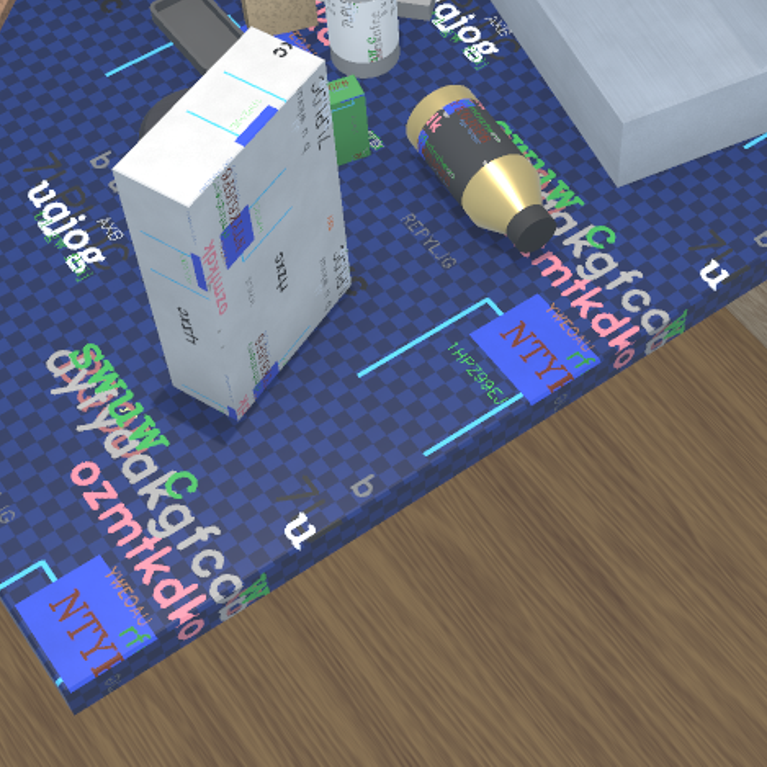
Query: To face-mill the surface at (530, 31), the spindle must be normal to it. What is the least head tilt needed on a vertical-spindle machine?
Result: 90°.
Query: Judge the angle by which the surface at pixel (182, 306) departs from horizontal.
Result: 90°.
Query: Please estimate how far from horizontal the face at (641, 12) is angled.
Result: 0°.
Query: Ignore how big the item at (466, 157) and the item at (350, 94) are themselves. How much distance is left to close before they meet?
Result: 2.5 centimeters.
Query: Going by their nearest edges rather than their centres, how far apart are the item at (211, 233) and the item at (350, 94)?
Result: 7.8 centimeters.
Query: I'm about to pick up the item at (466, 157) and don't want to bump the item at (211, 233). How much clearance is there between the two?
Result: 8.5 centimeters.
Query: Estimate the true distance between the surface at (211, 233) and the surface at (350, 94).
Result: 23.6 centimeters.
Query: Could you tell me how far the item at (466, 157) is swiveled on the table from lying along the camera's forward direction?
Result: 25°.
